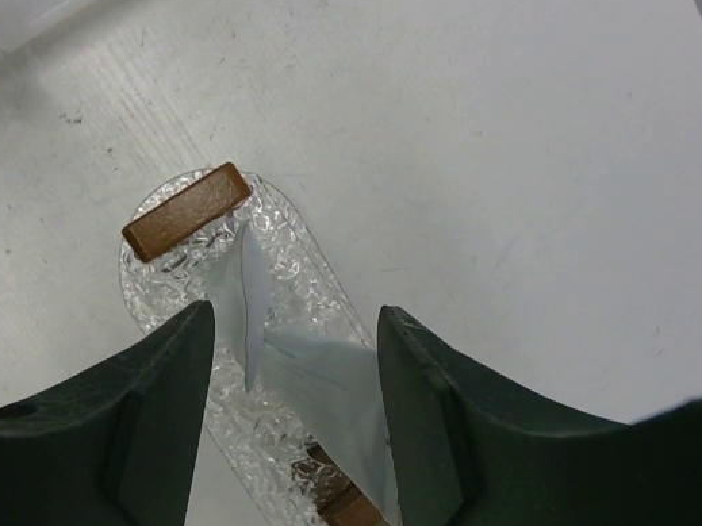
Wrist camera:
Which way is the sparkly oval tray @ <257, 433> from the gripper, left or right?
left
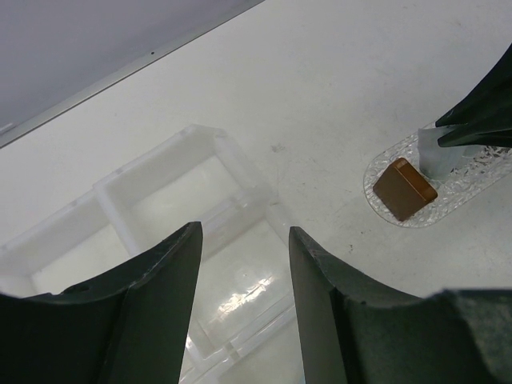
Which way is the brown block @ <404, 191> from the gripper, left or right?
right
